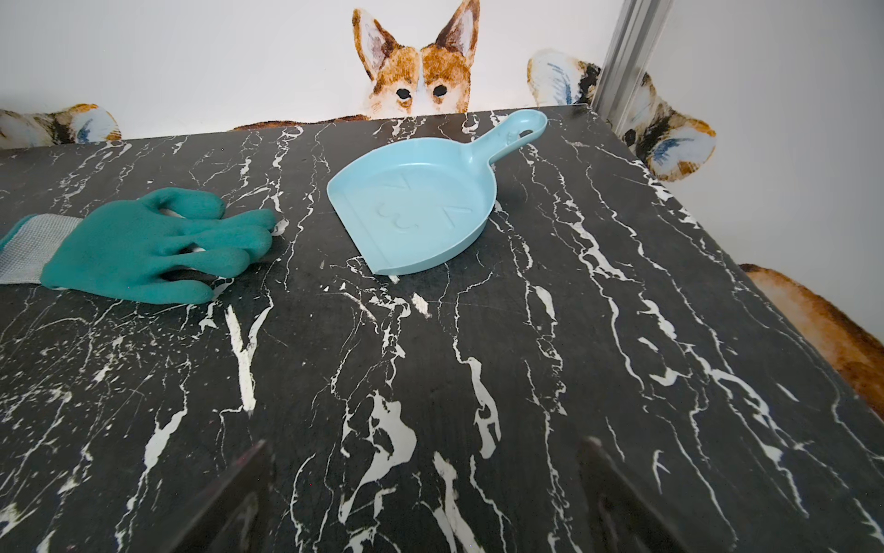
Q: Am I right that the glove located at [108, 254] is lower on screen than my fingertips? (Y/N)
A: N
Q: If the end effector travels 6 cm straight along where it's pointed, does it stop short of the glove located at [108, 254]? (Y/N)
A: Y
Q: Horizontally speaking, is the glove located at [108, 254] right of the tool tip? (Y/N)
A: N
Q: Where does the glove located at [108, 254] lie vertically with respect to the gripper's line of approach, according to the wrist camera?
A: 0.2 cm up
